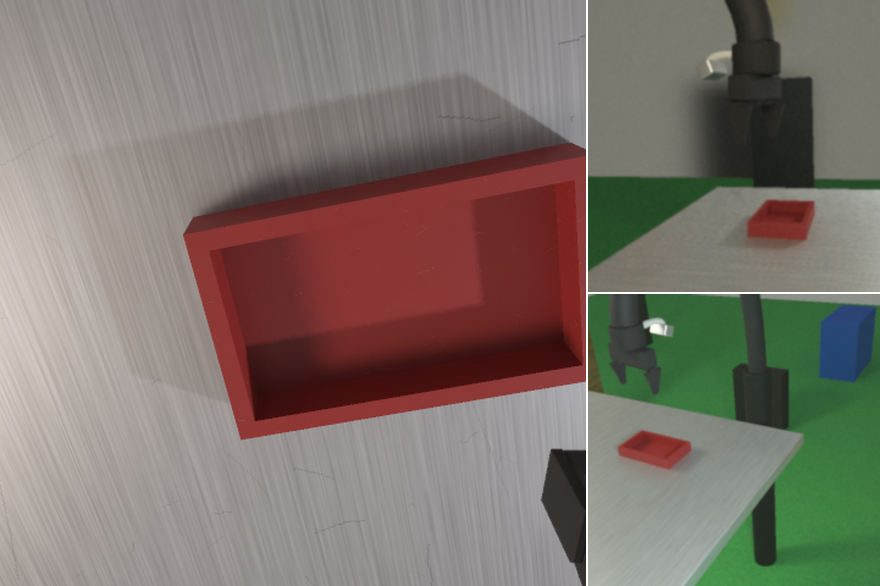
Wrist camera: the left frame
Question: Compute the norm of the vector from the tray at (405, 290) to point (158, 508). In centimetres, please.
Answer: 16 centimeters

Question: what's the gap in depth from the tray at (405, 290) to point (265, 535)
In centimetres, please.
Answer: 5 centimeters

Question: what is distance of point (305, 201) to the camera
In centimetres, please.
Answer: 24 centimeters

Question: Please determine how far apart point (69, 28) and point (220, 316) are. In centimetres, please.
Answer: 11 centimeters

